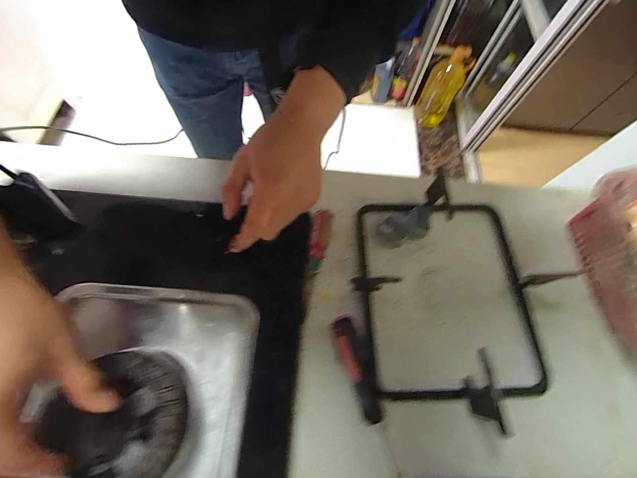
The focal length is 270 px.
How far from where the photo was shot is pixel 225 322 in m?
0.313

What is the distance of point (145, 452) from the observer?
0.781 feet

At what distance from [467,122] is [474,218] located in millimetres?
1295

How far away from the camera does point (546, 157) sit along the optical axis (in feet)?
4.595

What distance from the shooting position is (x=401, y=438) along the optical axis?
276 mm

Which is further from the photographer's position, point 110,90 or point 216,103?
point 110,90

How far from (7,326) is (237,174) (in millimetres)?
199

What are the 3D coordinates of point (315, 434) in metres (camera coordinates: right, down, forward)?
(-0.003, 0.196, 0.274)

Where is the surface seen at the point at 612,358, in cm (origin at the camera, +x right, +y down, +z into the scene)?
(34.2, 13.9, 31.8)

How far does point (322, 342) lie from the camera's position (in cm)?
31.0

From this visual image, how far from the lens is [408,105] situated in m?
1.446

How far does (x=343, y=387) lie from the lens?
28.7 cm

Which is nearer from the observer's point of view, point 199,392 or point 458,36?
point 199,392

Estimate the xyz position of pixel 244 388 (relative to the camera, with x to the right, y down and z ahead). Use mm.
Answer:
(-78, 157, 287)

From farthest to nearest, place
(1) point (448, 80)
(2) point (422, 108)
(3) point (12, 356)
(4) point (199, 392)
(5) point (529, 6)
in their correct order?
(2) point (422, 108) → (1) point (448, 80) → (5) point (529, 6) → (4) point (199, 392) → (3) point (12, 356)

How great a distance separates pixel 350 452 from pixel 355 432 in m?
0.017

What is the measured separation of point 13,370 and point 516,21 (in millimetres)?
1749

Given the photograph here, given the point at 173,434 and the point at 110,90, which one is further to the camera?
the point at 110,90

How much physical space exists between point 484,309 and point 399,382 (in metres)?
0.139

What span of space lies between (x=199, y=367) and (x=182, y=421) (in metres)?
0.050

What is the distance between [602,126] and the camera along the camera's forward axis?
1257 millimetres

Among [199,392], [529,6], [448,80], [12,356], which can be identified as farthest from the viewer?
[448,80]

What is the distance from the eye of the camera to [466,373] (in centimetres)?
29.8
